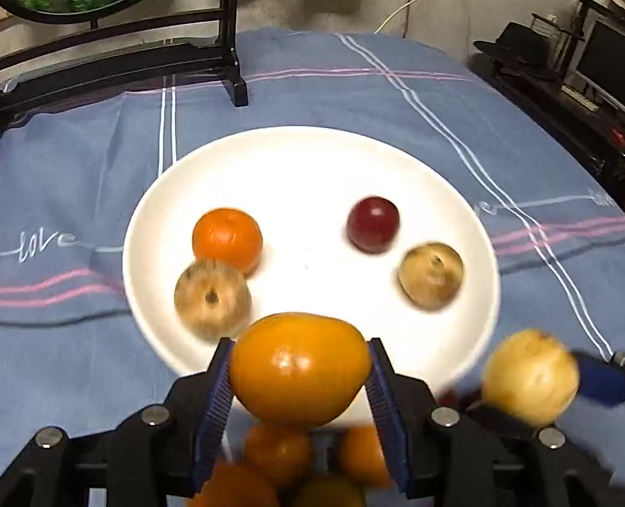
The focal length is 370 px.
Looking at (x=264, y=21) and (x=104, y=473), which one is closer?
(x=104, y=473)

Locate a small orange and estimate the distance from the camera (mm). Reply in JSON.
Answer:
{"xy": [227, 239], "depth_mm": 216}

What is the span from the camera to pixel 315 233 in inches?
10.85

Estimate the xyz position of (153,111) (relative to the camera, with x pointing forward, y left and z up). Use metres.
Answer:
(0.388, 0.188, 0.171)

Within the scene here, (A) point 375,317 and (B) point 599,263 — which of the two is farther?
(B) point 599,263

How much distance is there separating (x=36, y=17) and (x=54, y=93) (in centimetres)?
10.8

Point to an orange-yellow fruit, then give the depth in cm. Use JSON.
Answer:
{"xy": [300, 367], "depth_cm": 9.4}

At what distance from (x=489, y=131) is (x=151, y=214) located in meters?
0.41

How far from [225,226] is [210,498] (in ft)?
0.50

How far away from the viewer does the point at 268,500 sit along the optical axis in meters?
0.13

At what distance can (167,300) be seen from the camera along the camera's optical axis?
21.3cm

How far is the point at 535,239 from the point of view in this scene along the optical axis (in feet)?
0.98

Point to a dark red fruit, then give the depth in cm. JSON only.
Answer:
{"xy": [373, 225], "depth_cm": 24.8}

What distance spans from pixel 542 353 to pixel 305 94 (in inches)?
15.99

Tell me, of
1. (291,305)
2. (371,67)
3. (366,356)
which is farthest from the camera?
(371,67)

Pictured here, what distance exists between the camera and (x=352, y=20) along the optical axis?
1.01 meters

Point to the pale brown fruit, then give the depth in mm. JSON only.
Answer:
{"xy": [212, 299], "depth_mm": 194}

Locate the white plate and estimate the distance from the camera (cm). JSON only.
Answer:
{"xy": [454, 351], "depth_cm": 20.6}

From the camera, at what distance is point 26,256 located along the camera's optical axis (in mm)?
228

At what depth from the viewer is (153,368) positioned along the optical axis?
193 mm

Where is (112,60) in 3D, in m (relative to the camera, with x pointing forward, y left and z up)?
(0.367, 0.249, 0.243)

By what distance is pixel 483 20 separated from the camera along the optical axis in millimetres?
1087
